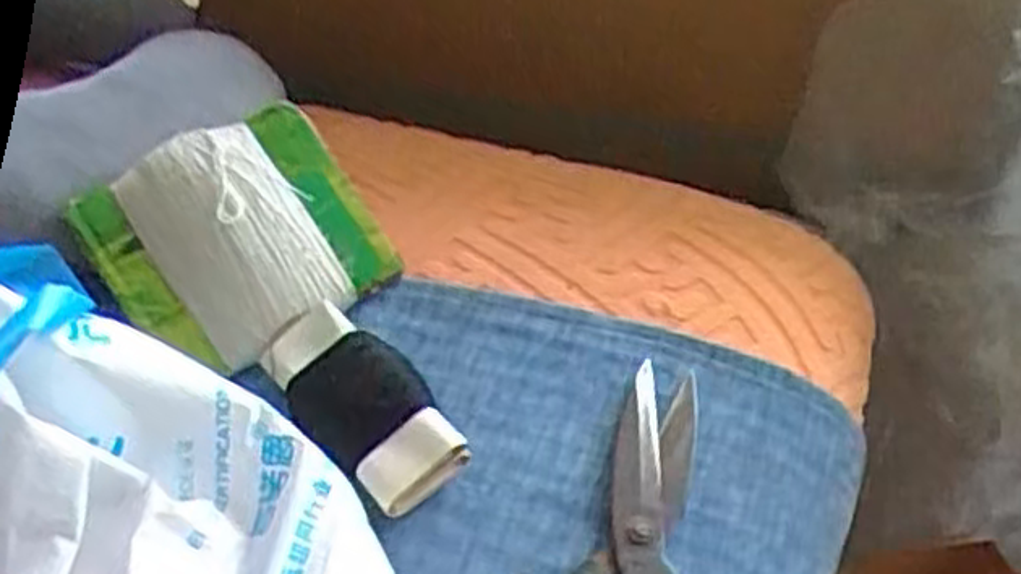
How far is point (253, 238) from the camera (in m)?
0.545
